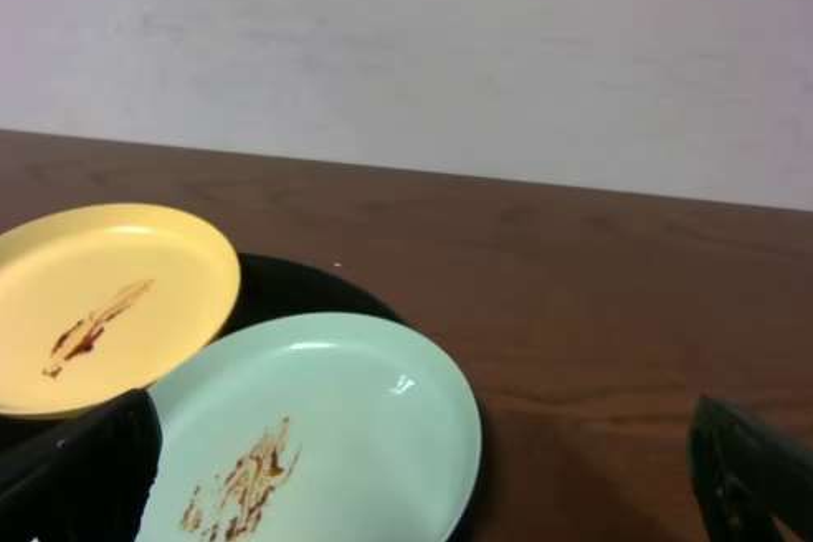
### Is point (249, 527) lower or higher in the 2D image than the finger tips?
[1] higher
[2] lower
2

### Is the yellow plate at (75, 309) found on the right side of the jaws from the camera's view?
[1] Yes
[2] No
2

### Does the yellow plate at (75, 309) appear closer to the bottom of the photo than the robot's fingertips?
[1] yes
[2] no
2

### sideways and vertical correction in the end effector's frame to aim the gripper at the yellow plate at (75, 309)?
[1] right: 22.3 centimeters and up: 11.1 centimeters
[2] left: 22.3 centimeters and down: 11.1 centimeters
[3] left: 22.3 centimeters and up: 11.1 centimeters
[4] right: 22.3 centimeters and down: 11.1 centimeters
2

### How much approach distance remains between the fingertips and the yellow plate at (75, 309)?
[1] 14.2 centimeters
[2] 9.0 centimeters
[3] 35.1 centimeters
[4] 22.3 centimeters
4

